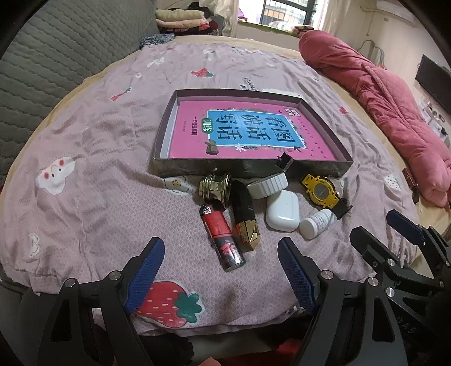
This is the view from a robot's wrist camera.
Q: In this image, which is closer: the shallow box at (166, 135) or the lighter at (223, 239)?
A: The lighter.
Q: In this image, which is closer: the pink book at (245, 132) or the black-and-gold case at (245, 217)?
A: The black-and-gold case.
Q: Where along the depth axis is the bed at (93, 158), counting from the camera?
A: 22.1 centimetres.
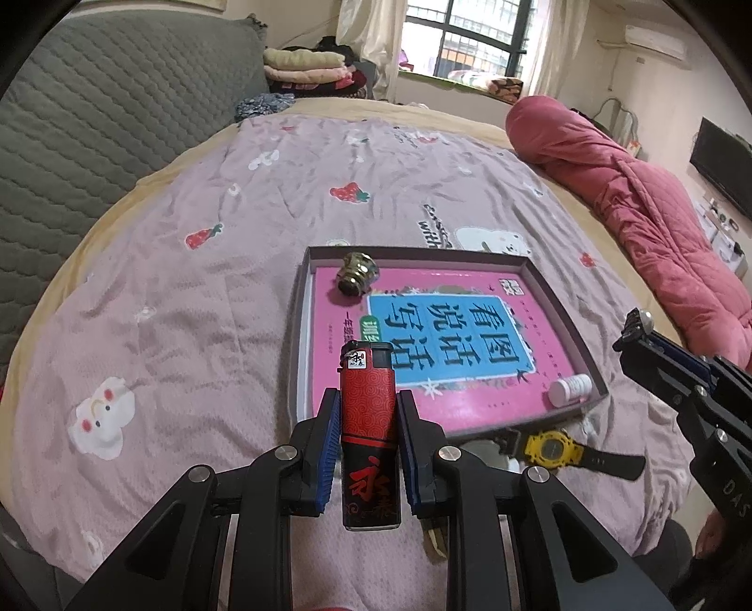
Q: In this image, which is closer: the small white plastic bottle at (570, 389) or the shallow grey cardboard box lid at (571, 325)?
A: The small white plastic bottle.
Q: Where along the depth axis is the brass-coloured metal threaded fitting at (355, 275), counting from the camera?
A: 29.1 centimetres.
